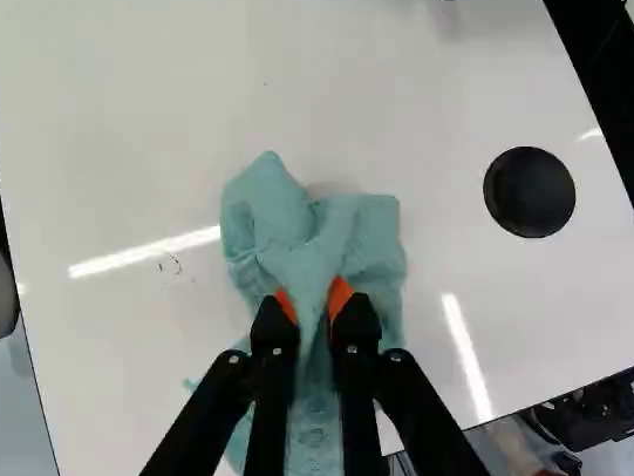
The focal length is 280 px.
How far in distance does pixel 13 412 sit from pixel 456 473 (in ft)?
5.307

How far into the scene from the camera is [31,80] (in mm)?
278

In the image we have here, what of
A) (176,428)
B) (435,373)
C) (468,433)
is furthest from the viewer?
(468,433)

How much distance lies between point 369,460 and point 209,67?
33.6cm

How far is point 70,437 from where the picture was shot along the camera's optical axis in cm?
24.6

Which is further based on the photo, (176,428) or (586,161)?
(586,161)

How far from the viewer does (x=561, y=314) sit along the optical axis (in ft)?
0.861

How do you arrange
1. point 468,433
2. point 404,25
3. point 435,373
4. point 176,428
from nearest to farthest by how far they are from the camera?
point 176,428
point 435,373
point 404,25
point 468,433

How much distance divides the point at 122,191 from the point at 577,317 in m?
0.450

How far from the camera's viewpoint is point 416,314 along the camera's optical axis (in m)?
0.261

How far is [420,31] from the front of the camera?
0.946ft

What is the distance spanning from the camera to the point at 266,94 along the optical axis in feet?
0.918

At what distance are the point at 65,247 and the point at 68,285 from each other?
0.119ft

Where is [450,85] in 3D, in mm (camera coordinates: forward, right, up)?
(283, 135, 154)

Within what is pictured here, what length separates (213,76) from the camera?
0.921 feet

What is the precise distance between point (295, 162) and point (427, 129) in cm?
13.4

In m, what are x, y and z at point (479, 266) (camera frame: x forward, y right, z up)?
(0.266, 0.153, -0.027)

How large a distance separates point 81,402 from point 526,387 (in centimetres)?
40.9

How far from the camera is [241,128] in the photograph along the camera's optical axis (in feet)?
0.906

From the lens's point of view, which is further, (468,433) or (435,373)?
(468,433)

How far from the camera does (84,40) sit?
0.283 meters

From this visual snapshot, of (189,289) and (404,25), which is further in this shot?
(404,25)

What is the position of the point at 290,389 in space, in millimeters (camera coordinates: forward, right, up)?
(113, -11, -61)
